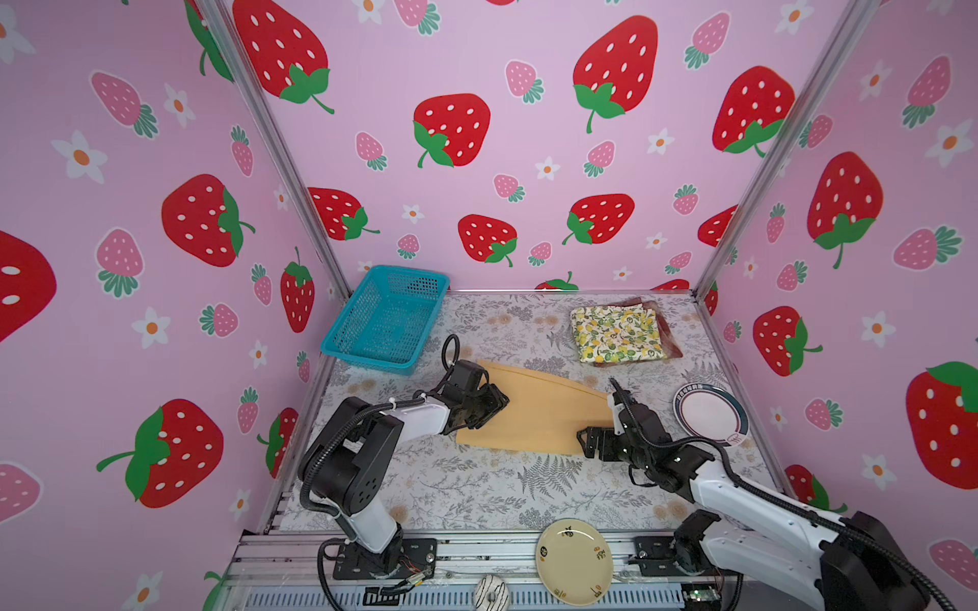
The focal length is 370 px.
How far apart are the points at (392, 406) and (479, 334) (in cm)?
60.5
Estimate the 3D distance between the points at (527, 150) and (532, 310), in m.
0.472
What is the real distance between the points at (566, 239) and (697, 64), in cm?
49.7
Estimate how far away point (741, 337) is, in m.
1.079
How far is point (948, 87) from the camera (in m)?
0.567
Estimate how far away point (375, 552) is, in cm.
62.3
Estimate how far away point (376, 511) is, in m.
0.573
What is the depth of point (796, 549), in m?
0.467
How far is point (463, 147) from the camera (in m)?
0.915
